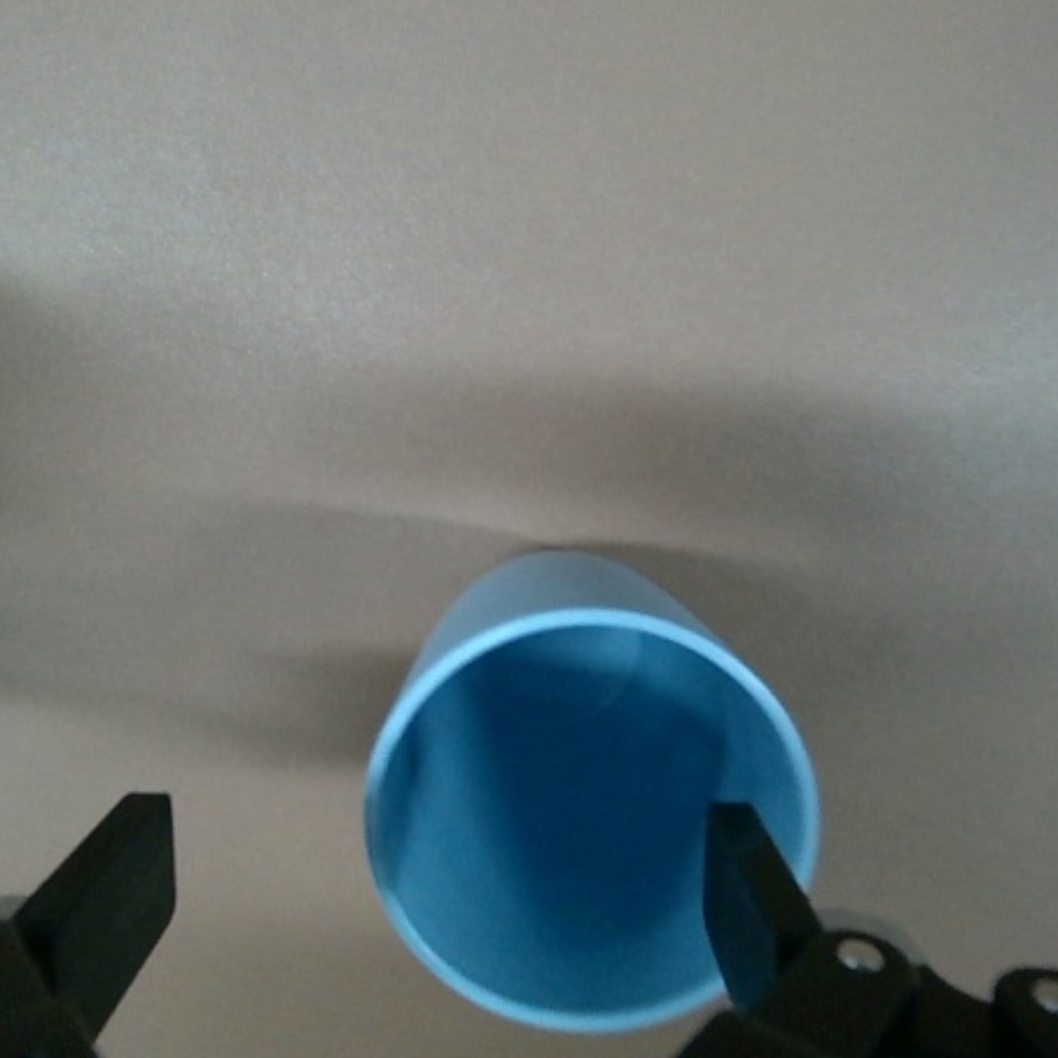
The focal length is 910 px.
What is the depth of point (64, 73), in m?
0.23
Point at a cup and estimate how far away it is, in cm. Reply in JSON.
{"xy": [571, 722], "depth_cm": 25.5}
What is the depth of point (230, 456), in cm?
24.6
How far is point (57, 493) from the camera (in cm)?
24.7
